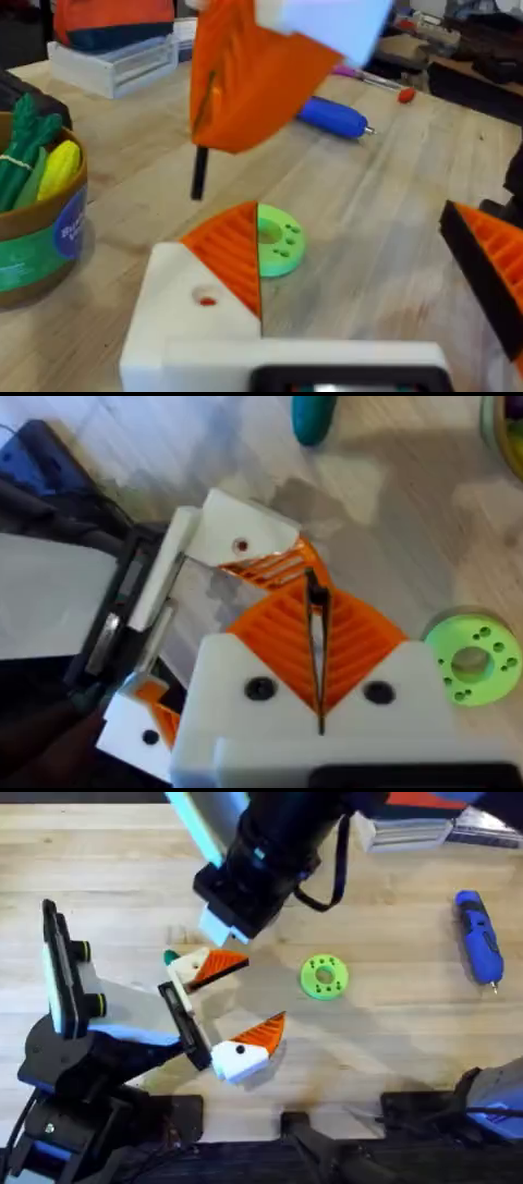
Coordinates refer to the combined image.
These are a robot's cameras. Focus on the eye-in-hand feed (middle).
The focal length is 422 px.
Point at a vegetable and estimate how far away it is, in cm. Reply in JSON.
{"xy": [314, 404], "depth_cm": 33.4}
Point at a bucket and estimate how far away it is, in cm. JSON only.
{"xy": [506, 456], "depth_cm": 26.4}
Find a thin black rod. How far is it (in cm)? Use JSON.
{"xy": [319, 595], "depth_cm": 18.1}
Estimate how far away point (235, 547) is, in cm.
22.9
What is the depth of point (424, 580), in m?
0.392
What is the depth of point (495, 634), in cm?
37.6
